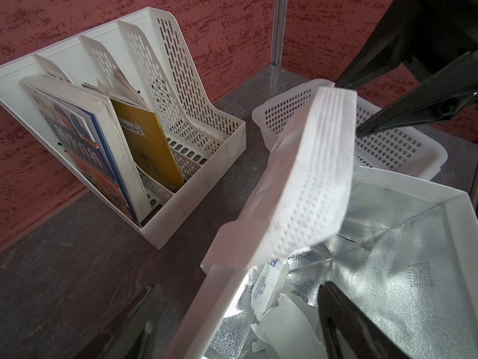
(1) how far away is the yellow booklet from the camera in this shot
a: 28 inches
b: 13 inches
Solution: b: 13 inches
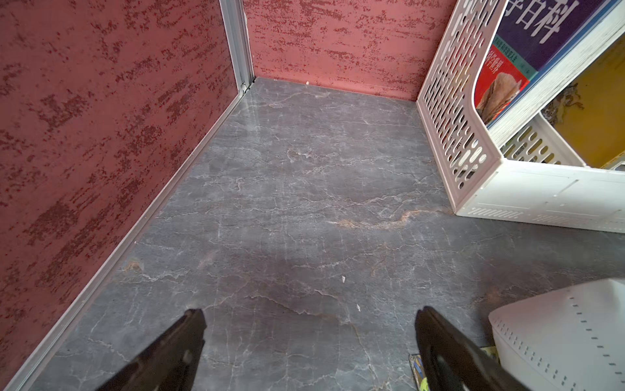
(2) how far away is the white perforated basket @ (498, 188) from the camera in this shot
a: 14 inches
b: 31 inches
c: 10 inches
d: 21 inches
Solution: c: 10 inches
